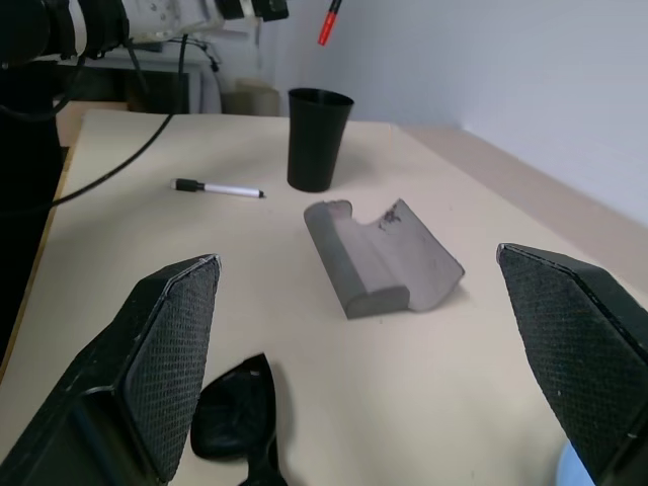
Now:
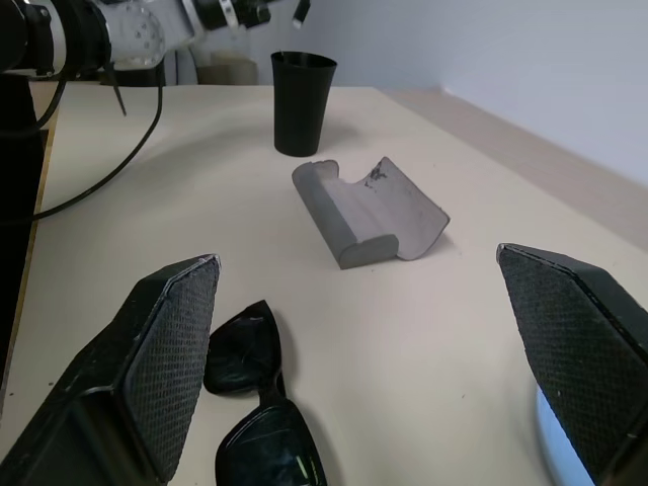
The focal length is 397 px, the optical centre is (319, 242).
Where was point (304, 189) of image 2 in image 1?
[315, 230]
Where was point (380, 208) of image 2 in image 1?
[392, 252]
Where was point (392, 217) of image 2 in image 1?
[404, 263]
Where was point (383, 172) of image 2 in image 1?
[397, 215]
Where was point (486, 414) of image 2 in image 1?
out of view
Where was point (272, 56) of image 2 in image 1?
[290, 93]
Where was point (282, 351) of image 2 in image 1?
[279, 412]
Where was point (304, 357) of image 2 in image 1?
[301, 420]
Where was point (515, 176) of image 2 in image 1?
[535, 223]
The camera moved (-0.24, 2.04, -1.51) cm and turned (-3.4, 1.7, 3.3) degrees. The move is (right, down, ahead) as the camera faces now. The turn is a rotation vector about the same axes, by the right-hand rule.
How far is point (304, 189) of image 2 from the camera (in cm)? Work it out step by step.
In image 1: (315, 230)
Lens distortion: small
Corrected for the turn = (315, 230) rotated by (3.4, -1.7, -3.3) degrees = (302, 207)
Disparity in y = 207 - 189 = 18 px
Pixels from centre = 207 - 242 = -35 px
Depth = (focal length * move down - pixels from centre * move ahead) / disparity = (397 * 2.04 - (-35) * (-1.51)) / 18 = (809.88 - 52.85) / 18 = 757.03 / 18 = 42.1 cm
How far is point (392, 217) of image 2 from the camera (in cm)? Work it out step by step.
In image 1: (404, 263)
Lens distortion: small
Corrected for the turn = (404, 263) rotated by (3.4, -1.7, -3.3) degrees = (392, 235)
Disparity in y = 235 - 217 = 18 px
Pixels from centre = 235 - 242 = -7 px
Depth = (focal length * move down - pixels from centre * move ahead) / disparity = (397 * 2.04 - (-7) * (-1.51)) / 18 = (809.88 - 10.57) / 18 = 799.31 / 18 = 44.4 cm
